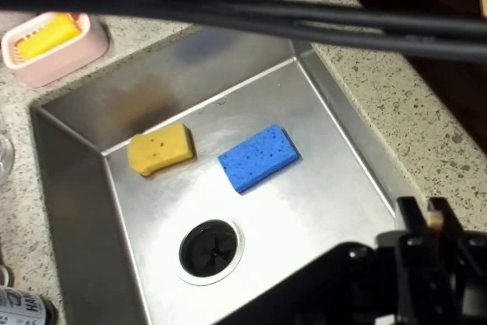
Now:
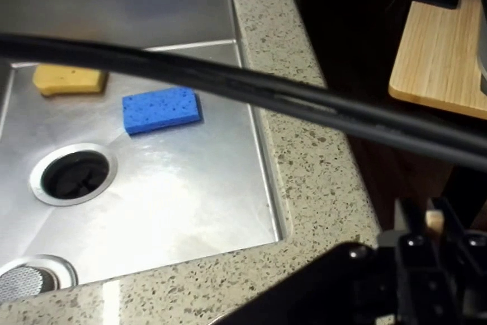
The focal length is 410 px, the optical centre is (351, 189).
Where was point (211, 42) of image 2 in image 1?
[272, 68]
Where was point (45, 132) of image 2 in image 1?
[162, 213]
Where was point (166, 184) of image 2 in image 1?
[294, 234]
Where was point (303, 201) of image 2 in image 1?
hidden
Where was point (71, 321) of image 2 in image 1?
out of view
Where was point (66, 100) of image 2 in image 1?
[165, 174]
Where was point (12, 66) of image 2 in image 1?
[102, 154]
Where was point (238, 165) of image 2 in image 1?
[354, 195]
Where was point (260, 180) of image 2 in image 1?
[382, 204]
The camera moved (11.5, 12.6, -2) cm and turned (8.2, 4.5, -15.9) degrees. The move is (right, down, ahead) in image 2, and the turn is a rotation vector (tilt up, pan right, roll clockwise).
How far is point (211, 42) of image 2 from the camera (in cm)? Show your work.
In image 1: (272, 68)
Lens distortion: small
With the camera's turn undone = (272, 68) rotated by (-8.2, -4.5, 15.9) degrees = (270, 107)
Parallax in y = 107 − 42 = 65 px
Pixels from centre = 107 − 189 = -82 px
Depth = (focal length × move down − pixels from centre × move ahead) ÷ parallax = (410 × 12.6 − (-82) × (-2)) ÷ 65 = (5166 − 164) ÷ 65 = 5002 ÷ 65 = 77.0 cm
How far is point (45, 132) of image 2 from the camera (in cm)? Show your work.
In image 1: (162, 213)
Lens distortion: small
With the camera's turn undone = (162, 213) rotated by (-8.2, -4.5, 15.9) degrees = (112, 214)
Parallax in y = 214 − 132 = 82 px
Pixels from centre = 214 − 189 = 25 px
Depth = (focal length × move down − pixels from centre × move ahead) ÷ parallax = (410 × 12.6 − 25 × (-2)) ÷ 82 = (5166 − (-50)) ÷ 82 = 5216 ÷ 82 = 63.6 cm
